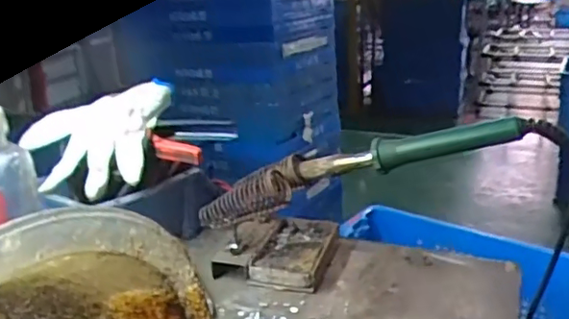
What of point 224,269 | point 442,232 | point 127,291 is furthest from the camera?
point 442,232

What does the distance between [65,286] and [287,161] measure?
30.4 centimetres

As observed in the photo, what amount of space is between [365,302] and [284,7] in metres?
1.288

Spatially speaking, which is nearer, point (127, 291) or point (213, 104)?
point (127, 291)

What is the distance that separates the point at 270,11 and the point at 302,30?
15.2 cm

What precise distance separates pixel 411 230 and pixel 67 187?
710 mm

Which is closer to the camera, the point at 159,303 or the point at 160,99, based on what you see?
the point at 159,303

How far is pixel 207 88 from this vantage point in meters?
1.712

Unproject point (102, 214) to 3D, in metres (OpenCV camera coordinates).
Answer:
(-0.083, 0.025, 0.263)

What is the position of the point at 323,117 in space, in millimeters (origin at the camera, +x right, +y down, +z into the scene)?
(124, -133, 1832)

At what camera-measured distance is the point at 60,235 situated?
245 millimetres

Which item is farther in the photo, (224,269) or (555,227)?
(555,227)

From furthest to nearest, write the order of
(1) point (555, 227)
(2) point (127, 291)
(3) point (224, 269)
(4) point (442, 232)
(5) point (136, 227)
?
1. (1) point (555, 227)
2. (4) point (442, 232)
3. (3) point (224, 269)
4. (2) point (127, 291)
5. (5) point (136, 227)

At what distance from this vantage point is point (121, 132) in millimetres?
587

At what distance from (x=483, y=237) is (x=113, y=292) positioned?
0.867 metres

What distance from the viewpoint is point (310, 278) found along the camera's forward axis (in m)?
0.526

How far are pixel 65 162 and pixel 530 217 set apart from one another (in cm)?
253.0

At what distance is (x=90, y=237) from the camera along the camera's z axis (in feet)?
0.844

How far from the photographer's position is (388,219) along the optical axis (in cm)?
111.1

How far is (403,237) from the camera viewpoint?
1.129m

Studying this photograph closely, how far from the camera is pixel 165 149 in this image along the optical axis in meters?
0.564

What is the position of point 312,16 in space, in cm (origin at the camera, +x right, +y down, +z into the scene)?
(8.8, -44.5, 179.0)

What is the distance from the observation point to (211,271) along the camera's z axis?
22.29 inches
